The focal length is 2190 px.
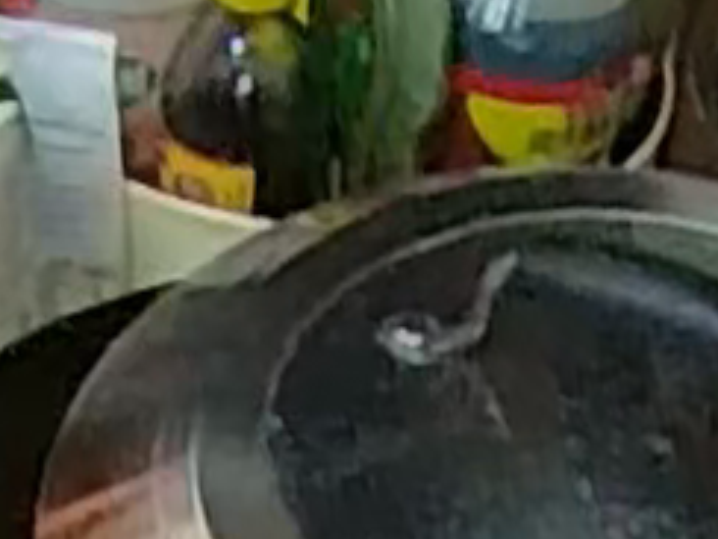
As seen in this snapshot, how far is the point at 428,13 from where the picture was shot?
73.1 cm

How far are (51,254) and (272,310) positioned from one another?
10.97 inches

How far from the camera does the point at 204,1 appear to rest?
29.83 inches

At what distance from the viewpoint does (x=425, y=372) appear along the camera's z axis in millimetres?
485

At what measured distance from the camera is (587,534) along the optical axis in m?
0.45

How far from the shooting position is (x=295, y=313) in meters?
0.52

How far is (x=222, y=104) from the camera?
770 millimetres

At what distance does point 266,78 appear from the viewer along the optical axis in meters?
0.76

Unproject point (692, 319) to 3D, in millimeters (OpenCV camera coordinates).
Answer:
(67, 10, 446)

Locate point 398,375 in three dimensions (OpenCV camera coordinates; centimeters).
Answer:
(0.9, 2.3, 48.9)

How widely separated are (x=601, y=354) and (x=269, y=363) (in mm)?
88

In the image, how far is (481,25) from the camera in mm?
774

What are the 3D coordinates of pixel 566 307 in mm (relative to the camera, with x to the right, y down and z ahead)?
(43, 8, 456)

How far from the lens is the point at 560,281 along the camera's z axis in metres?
0.46
